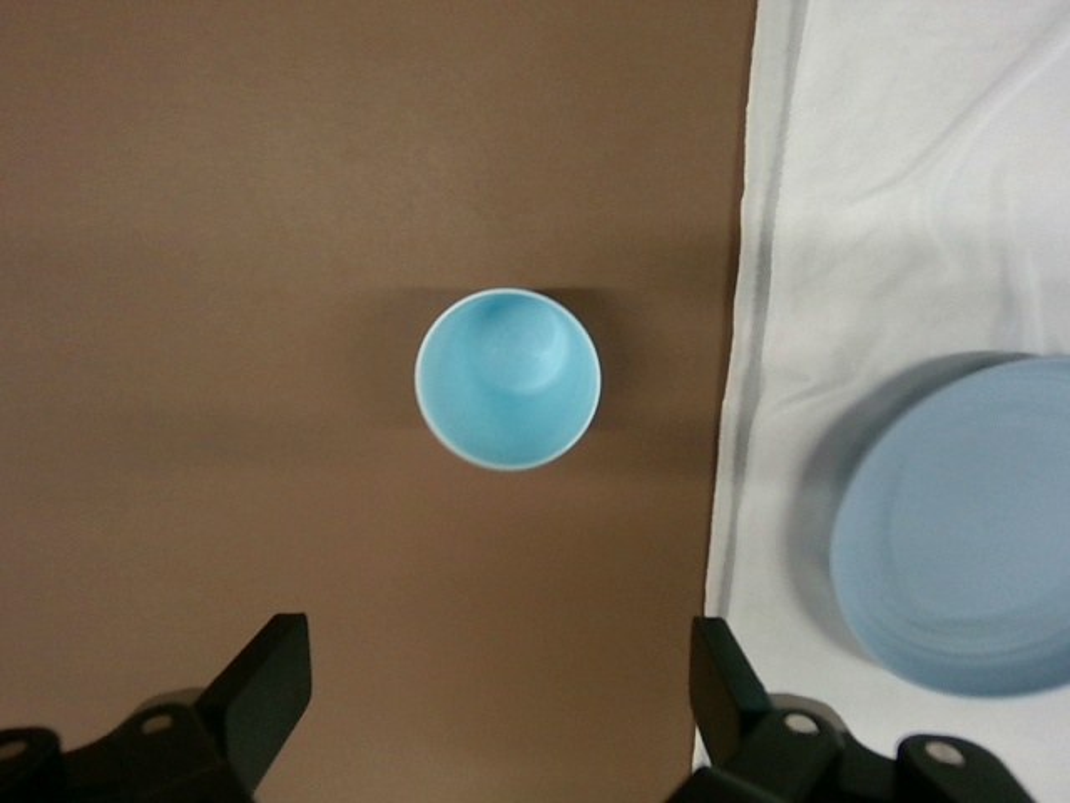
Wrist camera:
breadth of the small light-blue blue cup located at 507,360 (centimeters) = 8.3
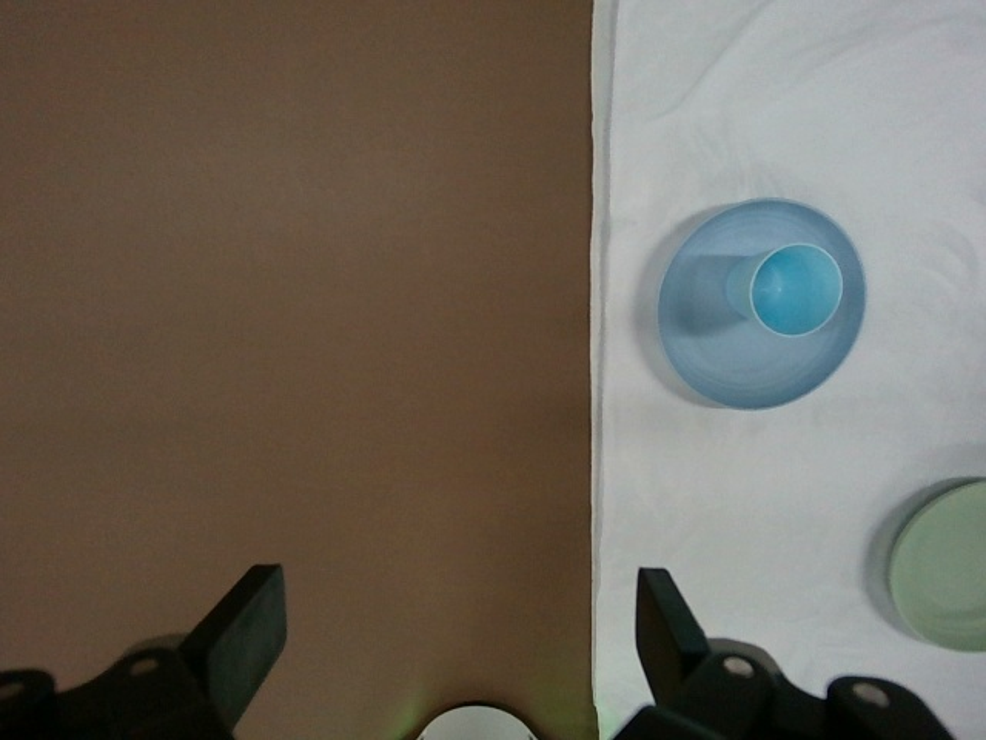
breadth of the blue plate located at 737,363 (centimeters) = 20.0
